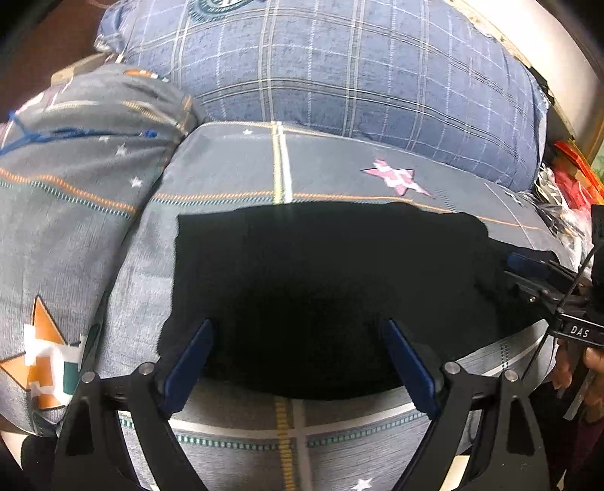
How far back from the lens is the blue checked pillow at (339, 68), in cm? No need to be exact. Digits only.
=> 32
How far off is the grey star-patterned cushion at (226, 170) from whoever took this picture, in cm? No need to be exact. Digits only.
=> 26
Is the separation between the pants at (321, 286) and the camera under 20 cm? Answer yes or no.
=> Yes.
